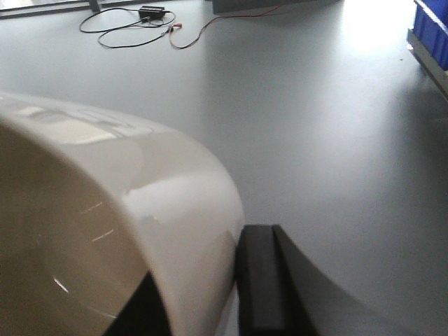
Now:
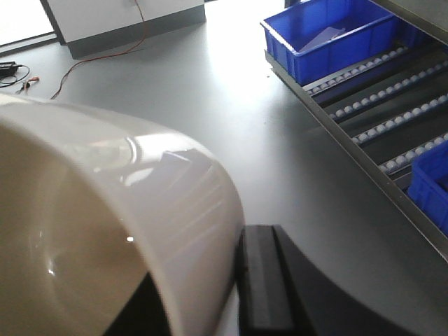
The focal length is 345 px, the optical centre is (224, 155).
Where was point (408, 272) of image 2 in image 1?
out of view
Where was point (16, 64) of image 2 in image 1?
[165, 10]
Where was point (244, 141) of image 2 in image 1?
[362, 116]
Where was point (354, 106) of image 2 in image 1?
out of view
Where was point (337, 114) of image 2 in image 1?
out of view
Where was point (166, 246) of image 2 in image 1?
on the gripper
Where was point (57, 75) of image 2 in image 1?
[198, 25]
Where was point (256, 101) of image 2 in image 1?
[384, 80]
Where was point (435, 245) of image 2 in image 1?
out of view
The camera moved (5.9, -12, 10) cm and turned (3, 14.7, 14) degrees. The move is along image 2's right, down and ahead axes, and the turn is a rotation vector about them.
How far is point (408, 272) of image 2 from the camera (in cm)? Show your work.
Same point in image 1: out of view, so can't triangulate
Depth ≈ 108.0 cm
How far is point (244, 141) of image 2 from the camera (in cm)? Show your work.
Same point in image 1: (362, 116)
Lens distortion: small
Without the rotation = (362, 116) rotated by (-3, -14.7, -14) degrees = (257, 116)
Shift in y = 116 - 141 = -25 px
Pixels from centre = 116 - 155 = -39 px
Depth = (focal length · move down - pixels from centre · move ahead) / shift = (345 · (-12) - (-39) · 10) / (-25) = (-4140 - (-390)) / (-25) = -3750 / (-25) = 150.0 cm
